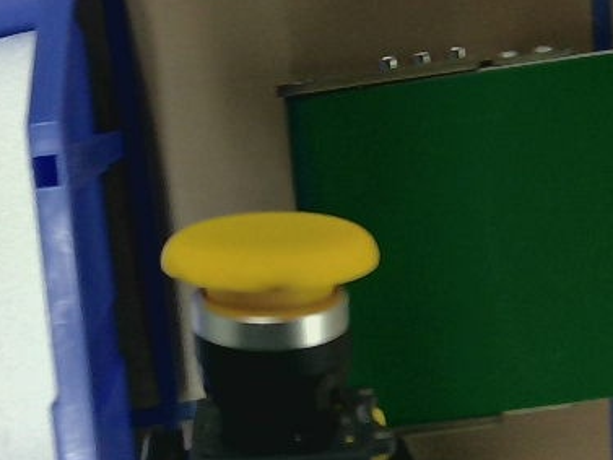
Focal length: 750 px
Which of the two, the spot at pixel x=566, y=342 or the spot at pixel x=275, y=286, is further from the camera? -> That would be the spot at pixel x=566, y=342.
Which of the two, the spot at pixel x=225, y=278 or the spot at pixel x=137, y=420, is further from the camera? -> That would be the spot at pixel x=137, y=420.
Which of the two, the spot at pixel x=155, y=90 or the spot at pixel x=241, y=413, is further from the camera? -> That would be the spot at pixel x=155, y=90.
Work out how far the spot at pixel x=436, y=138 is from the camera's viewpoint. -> The depth is 32.3 centimetres.
